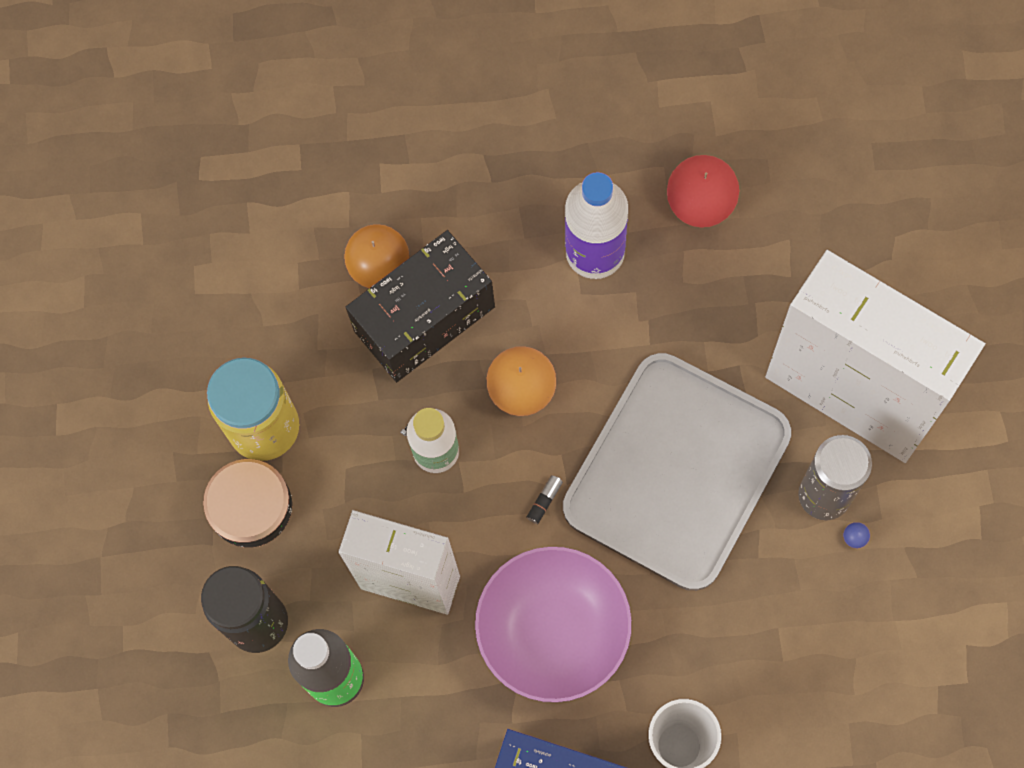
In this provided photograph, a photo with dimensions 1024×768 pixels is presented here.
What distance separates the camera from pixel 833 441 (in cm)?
165.7

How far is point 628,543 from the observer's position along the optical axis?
1768 mm

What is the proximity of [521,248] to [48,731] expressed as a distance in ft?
2.244

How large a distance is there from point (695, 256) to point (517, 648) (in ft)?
1.486

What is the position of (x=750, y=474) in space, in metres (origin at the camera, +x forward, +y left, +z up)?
(1.785, -0.241, -0.091)

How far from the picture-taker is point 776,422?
5.907 feet

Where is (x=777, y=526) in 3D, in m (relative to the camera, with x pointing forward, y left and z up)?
(1.771, -0.266, -0.143)

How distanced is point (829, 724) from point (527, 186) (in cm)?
63.9

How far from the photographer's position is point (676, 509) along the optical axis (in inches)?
69.95

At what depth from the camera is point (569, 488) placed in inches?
70.00

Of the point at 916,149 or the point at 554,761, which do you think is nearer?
the point at 554,761

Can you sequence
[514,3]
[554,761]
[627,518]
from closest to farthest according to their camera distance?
[554,761] < [627,518] < [514,3]

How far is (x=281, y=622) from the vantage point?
1716 millimetres

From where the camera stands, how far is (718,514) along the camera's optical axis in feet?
5.820

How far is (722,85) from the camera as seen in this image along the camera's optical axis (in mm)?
1919

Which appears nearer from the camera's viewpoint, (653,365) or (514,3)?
(653,365)

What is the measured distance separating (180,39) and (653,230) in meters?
0.567
